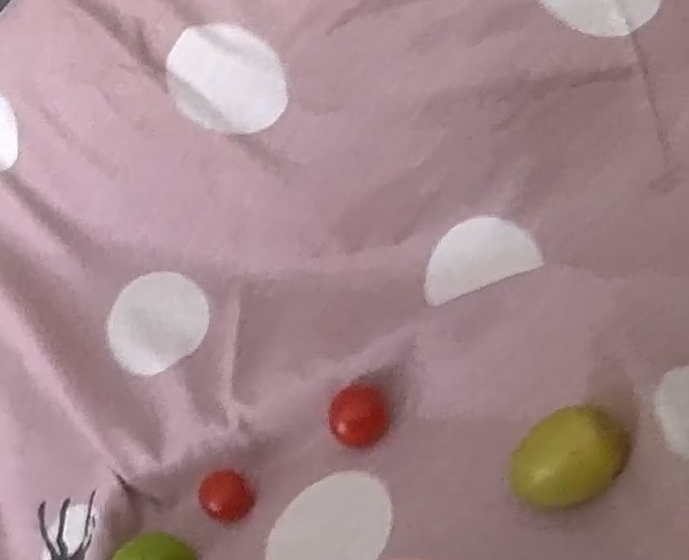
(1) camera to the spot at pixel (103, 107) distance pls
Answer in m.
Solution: 0.363 m
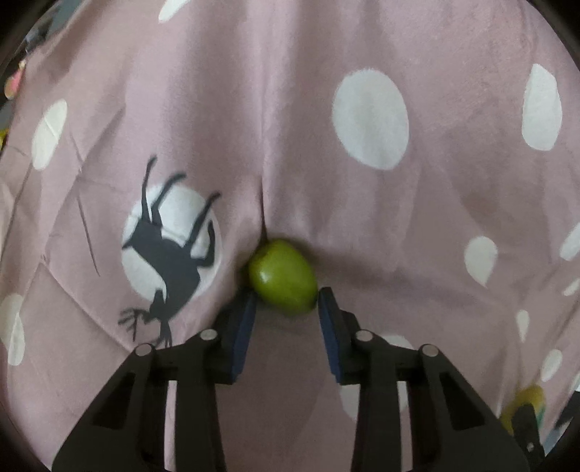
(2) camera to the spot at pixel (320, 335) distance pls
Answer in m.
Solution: 0.131 m
